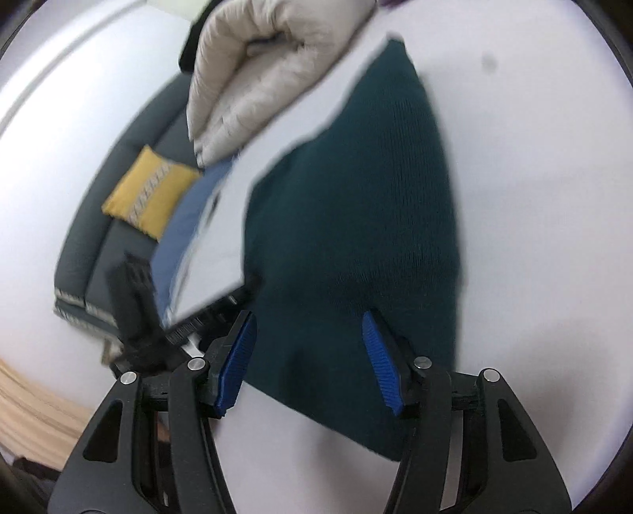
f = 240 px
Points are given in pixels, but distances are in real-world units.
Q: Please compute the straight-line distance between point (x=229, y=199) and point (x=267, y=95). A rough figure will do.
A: 31 cm.
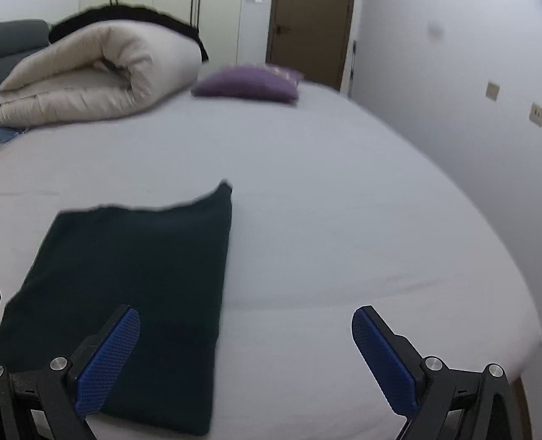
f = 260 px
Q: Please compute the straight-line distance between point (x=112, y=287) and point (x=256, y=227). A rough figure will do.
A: 21 cm.
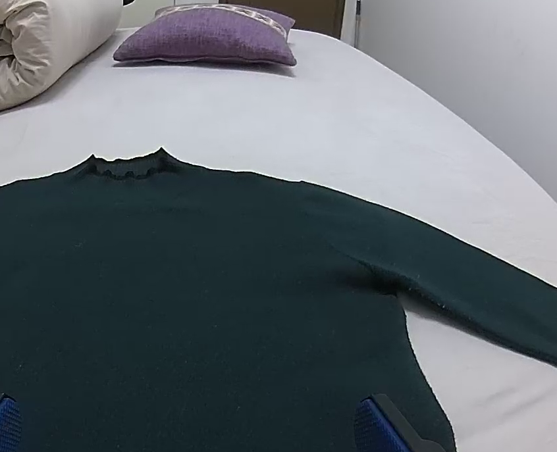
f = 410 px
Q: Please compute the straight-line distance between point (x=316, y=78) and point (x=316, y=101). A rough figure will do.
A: 17 cm.
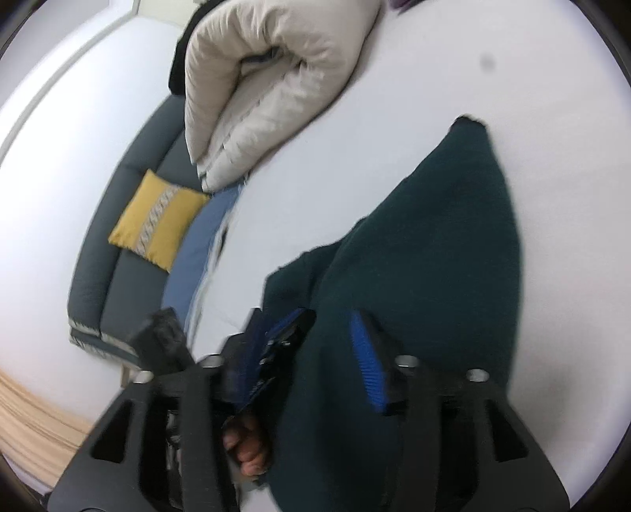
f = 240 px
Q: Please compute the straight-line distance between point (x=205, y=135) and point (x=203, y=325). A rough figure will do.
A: 59 cm.
